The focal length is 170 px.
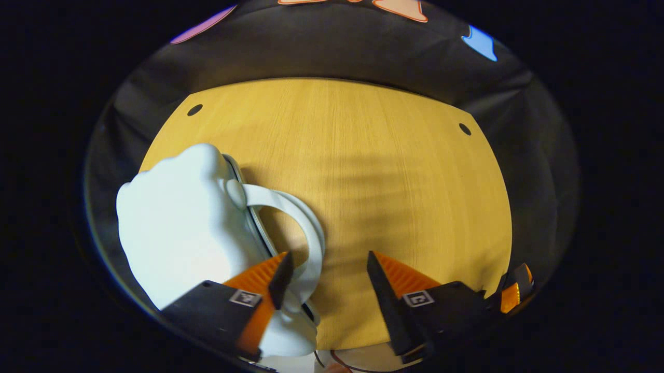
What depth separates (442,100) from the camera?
1.284 ft

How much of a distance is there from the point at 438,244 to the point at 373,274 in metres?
0.219

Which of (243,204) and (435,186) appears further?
(435,186)

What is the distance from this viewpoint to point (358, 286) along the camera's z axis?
22.3cm

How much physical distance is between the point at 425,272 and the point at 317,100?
48.4cm

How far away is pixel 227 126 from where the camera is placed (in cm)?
30.5

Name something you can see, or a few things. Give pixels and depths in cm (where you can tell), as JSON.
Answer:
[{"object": "wooden table", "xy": [384, 171], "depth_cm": 29.7}, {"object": "small pale rounded suitcase", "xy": [177, 227]}, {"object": "white loop handle", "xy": [312, 223]}]

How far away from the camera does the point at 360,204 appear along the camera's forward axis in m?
0.272

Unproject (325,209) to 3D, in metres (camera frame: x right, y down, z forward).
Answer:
(-0.010, 0.037, 0.265)

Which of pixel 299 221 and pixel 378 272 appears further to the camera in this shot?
pixel 299 221

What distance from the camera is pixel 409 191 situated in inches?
11.33

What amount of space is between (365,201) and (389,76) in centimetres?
41.3

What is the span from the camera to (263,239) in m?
0.184

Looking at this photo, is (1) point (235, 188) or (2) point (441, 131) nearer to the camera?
(1) point (235, 188)

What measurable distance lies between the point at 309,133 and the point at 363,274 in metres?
0.307

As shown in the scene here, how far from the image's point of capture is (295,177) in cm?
27.9

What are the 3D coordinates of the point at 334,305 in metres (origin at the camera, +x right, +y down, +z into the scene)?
(0.005, 0.215, 0.209)

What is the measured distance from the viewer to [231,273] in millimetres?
116
